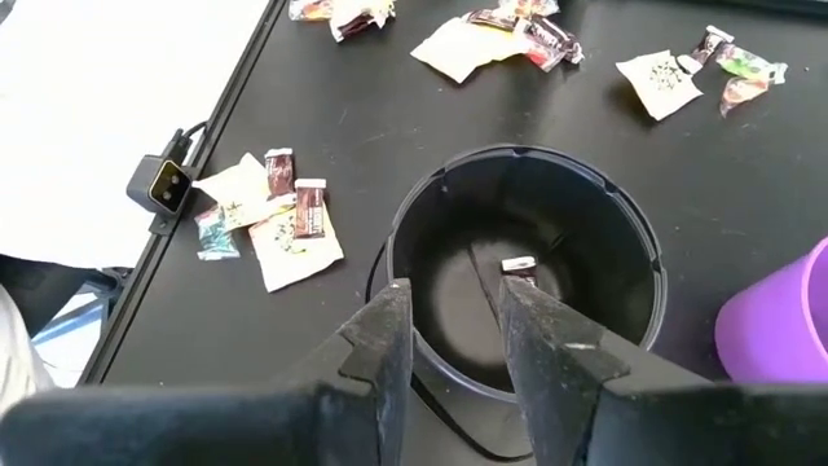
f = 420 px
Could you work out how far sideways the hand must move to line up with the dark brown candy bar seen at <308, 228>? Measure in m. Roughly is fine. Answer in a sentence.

To line the gripper up with the dark brown candy bar seen at <308, 228>, it needs to move 0.11 m left.

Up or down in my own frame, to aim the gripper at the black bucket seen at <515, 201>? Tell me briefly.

Move down.

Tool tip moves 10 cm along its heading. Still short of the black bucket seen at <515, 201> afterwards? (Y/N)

Y.

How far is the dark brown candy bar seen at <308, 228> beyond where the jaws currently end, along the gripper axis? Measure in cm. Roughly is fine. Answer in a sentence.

Projected onto the approach axis, the distance from the fingertips to the dark brown candy bar seen at <308, 228> comes to 28 cm.

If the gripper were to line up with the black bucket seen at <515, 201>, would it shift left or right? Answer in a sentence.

To reach the black bucket seen at <515, 201>, the hand has to go right.

